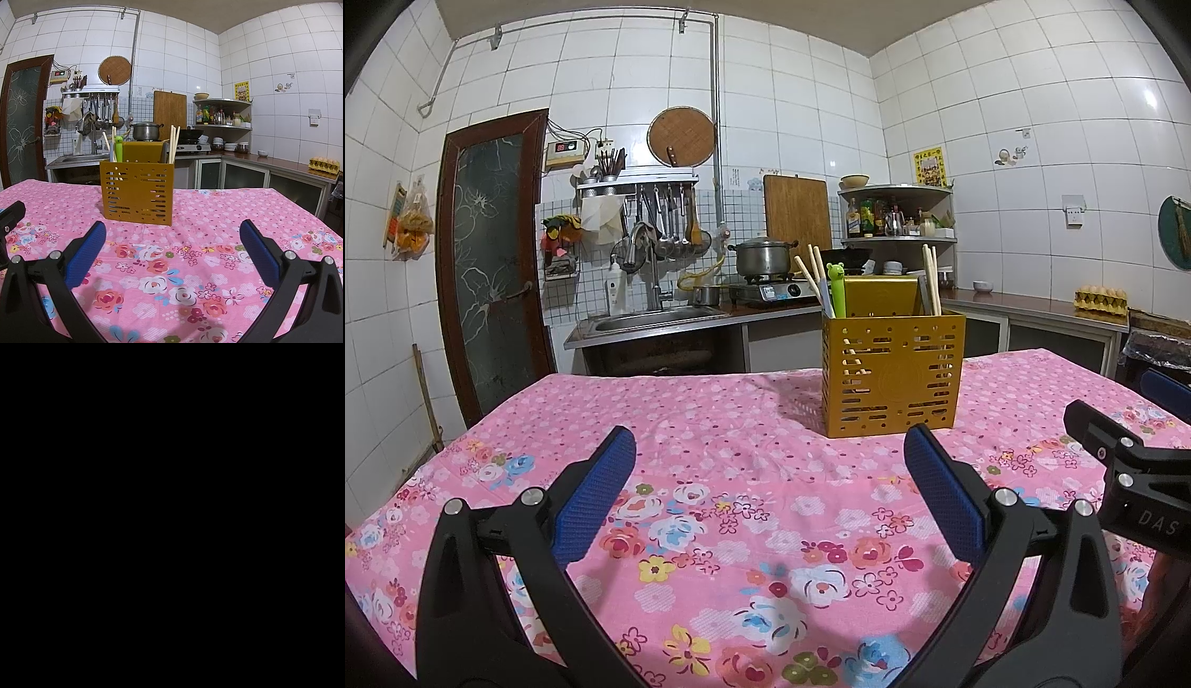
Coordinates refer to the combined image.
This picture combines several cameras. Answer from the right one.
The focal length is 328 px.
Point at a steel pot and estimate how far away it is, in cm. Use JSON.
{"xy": [762, 257], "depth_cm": 137.9}
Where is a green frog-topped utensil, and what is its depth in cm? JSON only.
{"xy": [836, 288], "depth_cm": 36.5}
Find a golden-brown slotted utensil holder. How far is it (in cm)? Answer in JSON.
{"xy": [892, 373], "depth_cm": 31.6}
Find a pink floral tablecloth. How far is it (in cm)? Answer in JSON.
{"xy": [746, 450], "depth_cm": 31.7}
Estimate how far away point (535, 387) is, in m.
0.452
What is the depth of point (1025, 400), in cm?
35.0
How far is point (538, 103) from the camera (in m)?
1.040
